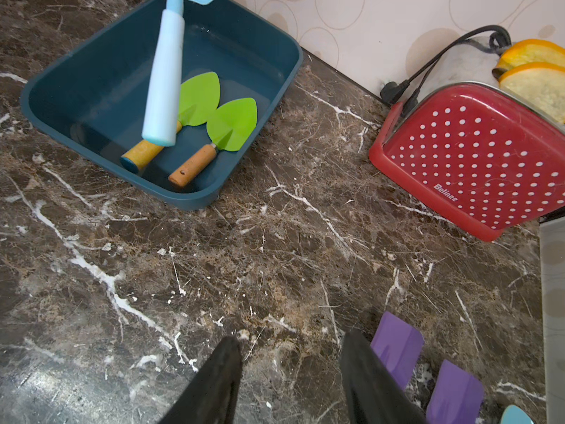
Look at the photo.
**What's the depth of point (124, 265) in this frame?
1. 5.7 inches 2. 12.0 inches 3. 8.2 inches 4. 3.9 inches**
2

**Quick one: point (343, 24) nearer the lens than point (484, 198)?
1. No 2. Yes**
1

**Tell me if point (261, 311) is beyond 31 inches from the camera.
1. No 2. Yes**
1

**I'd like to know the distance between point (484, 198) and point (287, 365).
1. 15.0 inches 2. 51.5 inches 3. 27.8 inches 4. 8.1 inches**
1

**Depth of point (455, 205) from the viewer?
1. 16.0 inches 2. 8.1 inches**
1

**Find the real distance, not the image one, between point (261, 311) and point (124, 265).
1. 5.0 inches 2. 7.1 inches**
2

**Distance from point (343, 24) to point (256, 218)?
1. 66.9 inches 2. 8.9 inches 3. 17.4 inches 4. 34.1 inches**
3

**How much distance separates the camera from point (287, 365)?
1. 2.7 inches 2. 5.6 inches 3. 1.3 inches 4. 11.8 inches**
4

